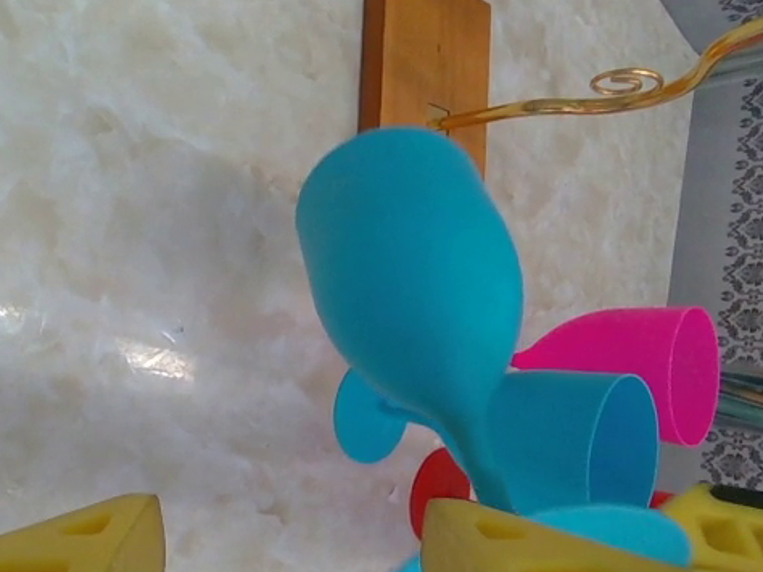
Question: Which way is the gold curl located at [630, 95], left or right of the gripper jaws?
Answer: Easy: right.

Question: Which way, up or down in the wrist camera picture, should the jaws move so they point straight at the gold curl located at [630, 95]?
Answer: It has to go up to point at the gold curl located at [630, 95].

